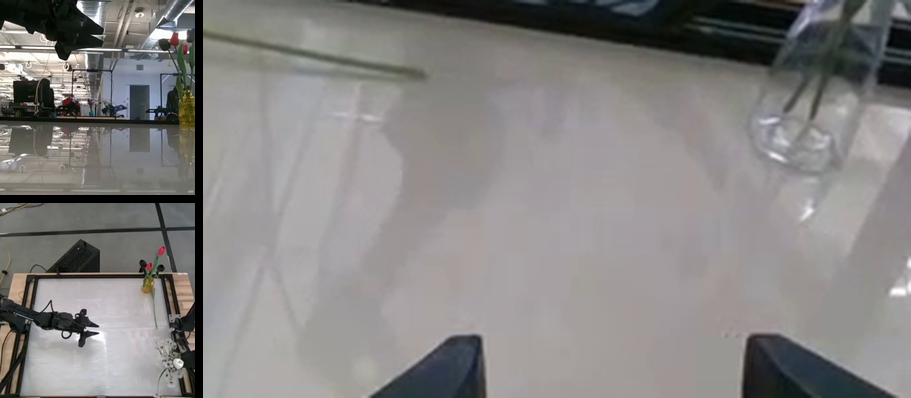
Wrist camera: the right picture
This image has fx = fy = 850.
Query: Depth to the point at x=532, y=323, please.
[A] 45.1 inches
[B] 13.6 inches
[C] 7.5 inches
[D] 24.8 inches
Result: B
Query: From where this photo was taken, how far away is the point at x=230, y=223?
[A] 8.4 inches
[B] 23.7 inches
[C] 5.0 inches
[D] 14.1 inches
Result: D
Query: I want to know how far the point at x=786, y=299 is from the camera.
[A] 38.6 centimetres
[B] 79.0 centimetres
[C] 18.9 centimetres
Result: A
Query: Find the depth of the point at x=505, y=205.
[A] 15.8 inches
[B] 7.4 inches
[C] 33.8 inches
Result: A
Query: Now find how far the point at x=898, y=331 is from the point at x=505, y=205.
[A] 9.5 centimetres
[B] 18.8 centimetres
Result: B
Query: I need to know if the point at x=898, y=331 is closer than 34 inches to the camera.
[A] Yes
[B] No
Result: A
